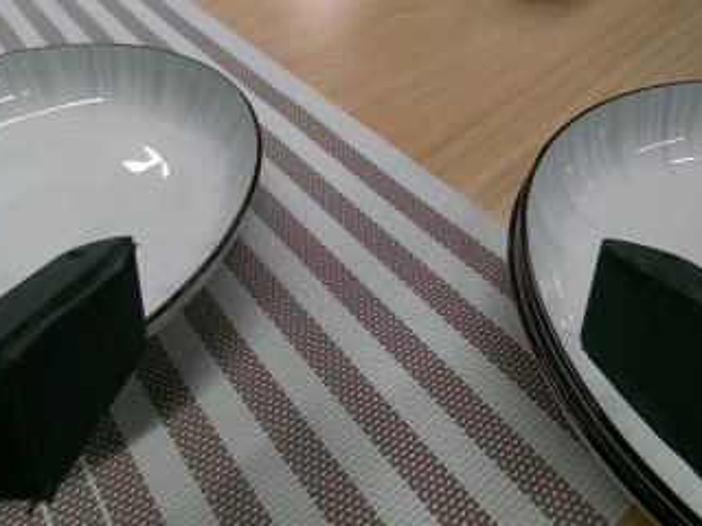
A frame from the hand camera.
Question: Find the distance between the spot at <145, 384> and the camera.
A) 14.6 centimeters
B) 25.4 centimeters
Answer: A

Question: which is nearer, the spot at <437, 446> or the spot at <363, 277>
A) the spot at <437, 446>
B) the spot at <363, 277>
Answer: A

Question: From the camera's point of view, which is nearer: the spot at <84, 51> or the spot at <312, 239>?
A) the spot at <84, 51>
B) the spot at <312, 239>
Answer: B

